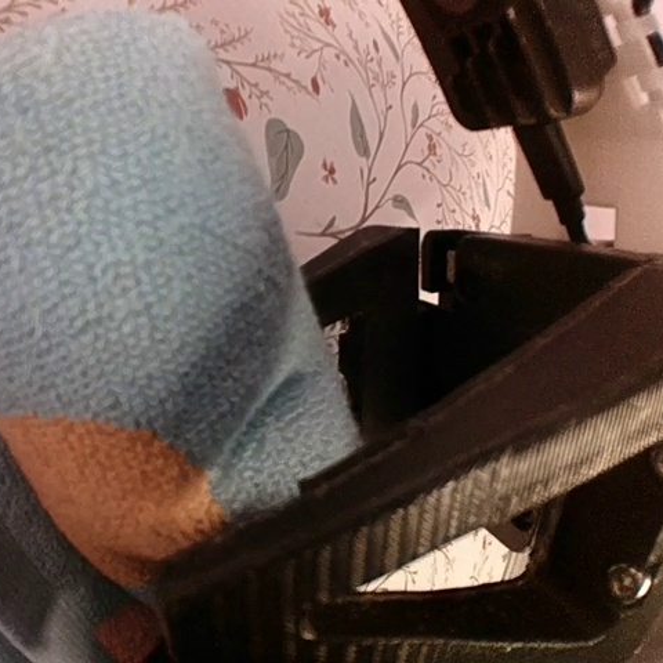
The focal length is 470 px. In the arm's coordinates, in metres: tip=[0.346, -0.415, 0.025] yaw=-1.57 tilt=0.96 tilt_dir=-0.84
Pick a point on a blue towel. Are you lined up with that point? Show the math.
Blue towel: at (82, 376)
Going straight down, the gripper lands at: (265, 562)
Gap right in the picture: about -0.047 m
Gap up in the picture: about 0.040 m
Picture right, in the arm's axes = (cos(yaw), sin(yaw)) = (cos(-1.57), sin(-1.57)) = (0.001, -1.000)
Picture up, in the arm's axes = (-sin(yaw), cos(yaw)) = (1.000, 0.001)
Move = gap right * picture right + gap up * picture up = -0.047 * (0.001, -1.000) + 0.040 * (1.000, 0.001) = (0.040, 0.047) m
Goal = tip + move = (0.346, -0.415) + (0.040, 0.047) = (0.386, -0.368) m
Distance to move = sqrt(0.040^2 + 0.047^2) = 0.062 m
Lined up (within 0.02 m)? 0.062 >= 0.02, so no
